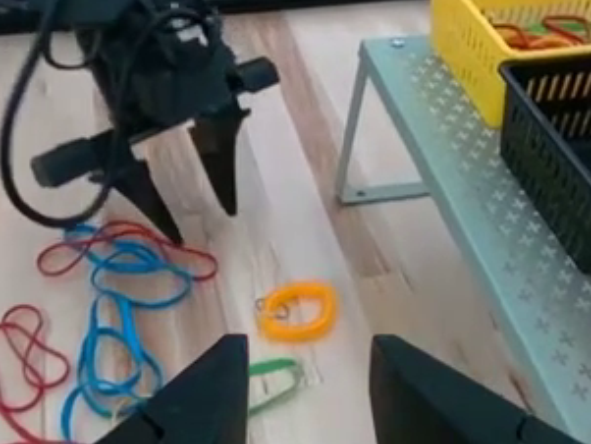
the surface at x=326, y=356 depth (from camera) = 424mm
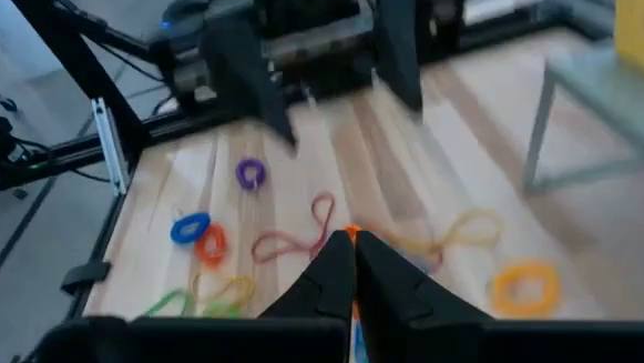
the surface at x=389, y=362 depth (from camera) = 69mm
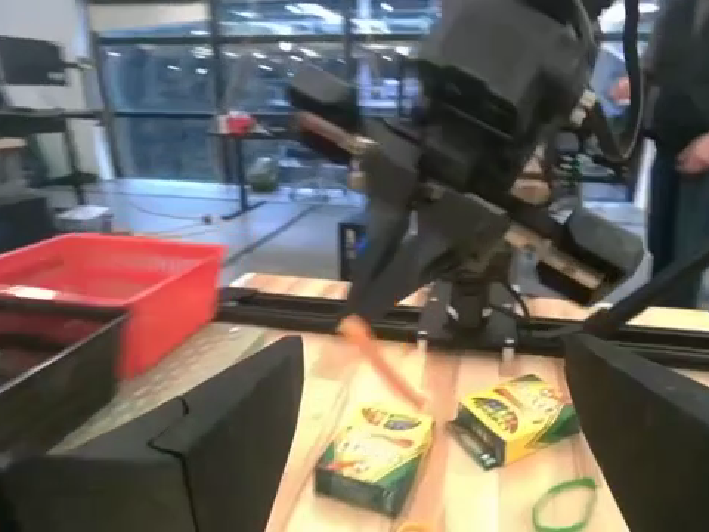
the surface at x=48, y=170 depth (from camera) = 4313mm
